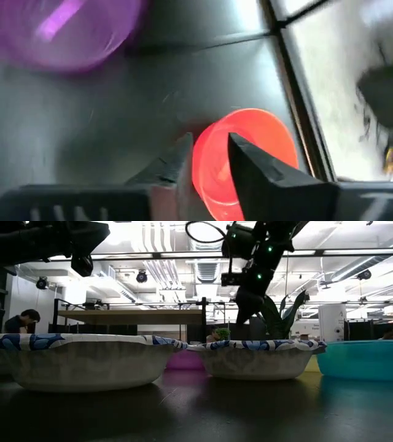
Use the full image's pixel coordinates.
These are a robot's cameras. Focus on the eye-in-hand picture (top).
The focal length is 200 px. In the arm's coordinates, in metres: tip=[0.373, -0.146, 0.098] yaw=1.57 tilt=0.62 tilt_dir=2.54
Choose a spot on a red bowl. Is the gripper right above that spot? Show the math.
Red bowl: pixel (264, 136)
Going straight down, the gripper lands at: (166, 142)
Offset right in the picture ≈ 0.100 m
Offset up in the picture ≈ 0.007 m
Picture right, in the arm's axes = (cos(yaw), sin(yaw)) = (cos(1.57), sin(1.57)) = (0.001, 1.000)
Picture up, in the arm's axes = (-sin(yaw), cos(yaw)) = (-1.000, 0.001)
Move = offset right × picture right + offset up × picture up = 0.100 × (0.001, 1.000) + 0.007 × (-1.000, 0.001) = (-0.007, 0.100) m
Target = tip + move = (0.373, -0.146) + (-0.007, 0.100) = (0.366, -0.046) m
Length of the move = √((-0.007)² + 0.100²) = 0.100 m
Lined up (within 0.02 m)? 0.100 ≥ 0.02, so no
